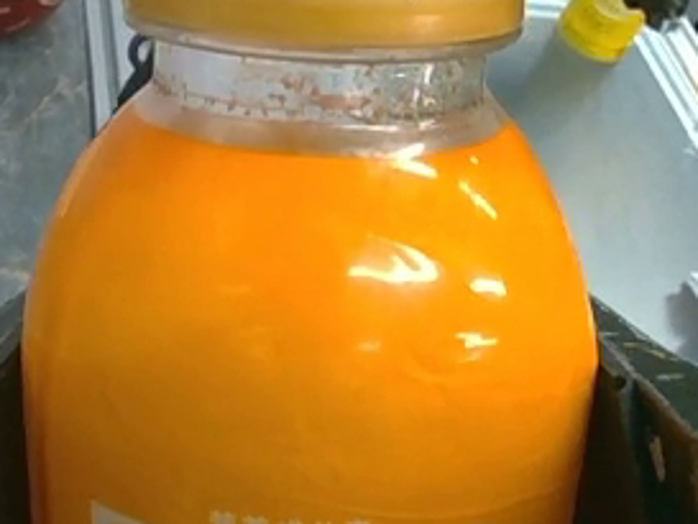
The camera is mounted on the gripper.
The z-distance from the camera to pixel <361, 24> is 8.5 centimeters.
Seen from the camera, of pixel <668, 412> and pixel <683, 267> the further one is pixel <683, 267>.
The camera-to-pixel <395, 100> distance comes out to 9.2 centimeters.
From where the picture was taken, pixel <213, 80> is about 9.2 centimeters away.
